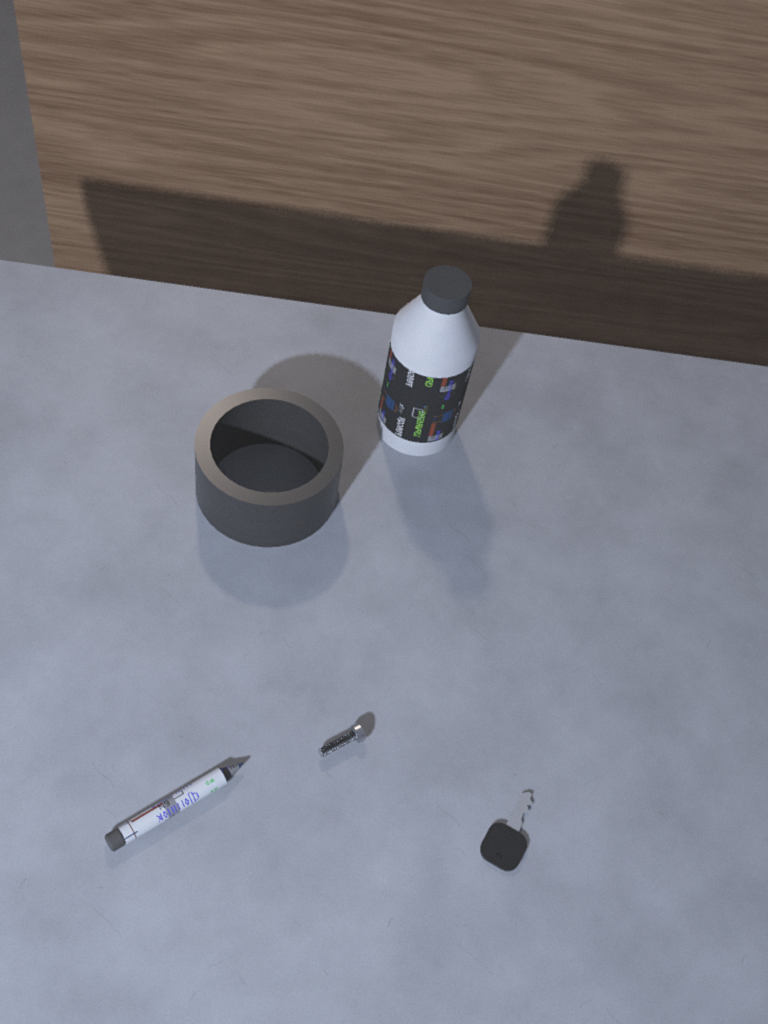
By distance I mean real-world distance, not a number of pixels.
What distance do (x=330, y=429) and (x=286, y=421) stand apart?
4.1 centimetres

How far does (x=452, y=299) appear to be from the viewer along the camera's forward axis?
2.242 feet

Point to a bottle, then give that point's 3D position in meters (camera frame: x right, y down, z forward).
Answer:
(429, 365), at (0.029, -0.093, 0.712)

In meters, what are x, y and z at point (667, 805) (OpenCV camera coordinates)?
(0.168, 0.174, 0.663)

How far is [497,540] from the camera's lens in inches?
29.78

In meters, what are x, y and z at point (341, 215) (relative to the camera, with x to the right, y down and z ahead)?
(-0.045, -0.316, 1.195)

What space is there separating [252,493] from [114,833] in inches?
8.49

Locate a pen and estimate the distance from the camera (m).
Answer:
(169, 807), 0.616 m

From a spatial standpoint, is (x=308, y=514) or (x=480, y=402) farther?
(x=480, y=402)

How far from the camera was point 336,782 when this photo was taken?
0.646m

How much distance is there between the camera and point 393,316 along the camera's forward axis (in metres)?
0.864

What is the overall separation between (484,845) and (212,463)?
0.283 m

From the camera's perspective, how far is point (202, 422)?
72.2 centimetres

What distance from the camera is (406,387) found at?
0.736m

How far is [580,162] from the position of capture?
1.119 meters

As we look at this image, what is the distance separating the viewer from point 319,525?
739 mm

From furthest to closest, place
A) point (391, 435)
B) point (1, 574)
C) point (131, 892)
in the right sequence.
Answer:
point (391, 435) → point (1, 574) → point (131, 892)

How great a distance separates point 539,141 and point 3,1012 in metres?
0.889

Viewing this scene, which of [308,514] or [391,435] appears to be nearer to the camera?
[308,514]
